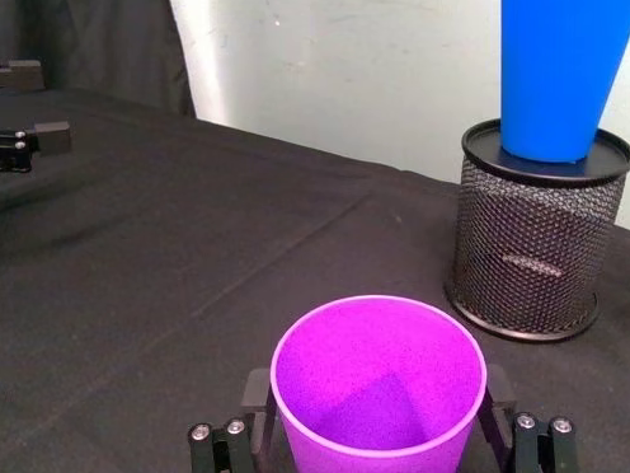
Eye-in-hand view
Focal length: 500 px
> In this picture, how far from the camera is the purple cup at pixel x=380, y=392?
About 16.6 centimeters
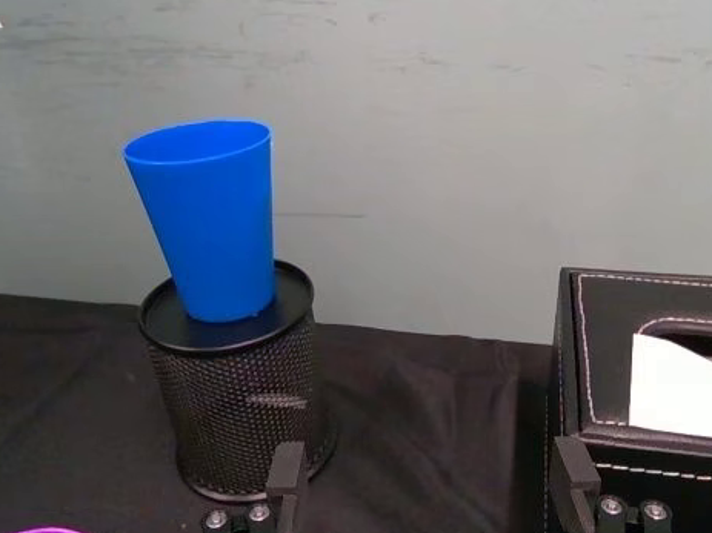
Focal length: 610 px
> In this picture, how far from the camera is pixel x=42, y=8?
About 69.7 centimeters
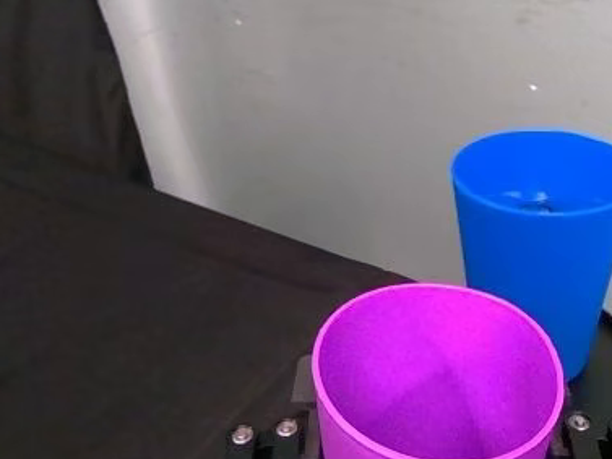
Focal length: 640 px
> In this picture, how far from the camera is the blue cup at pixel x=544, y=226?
About 18.5 centimeters
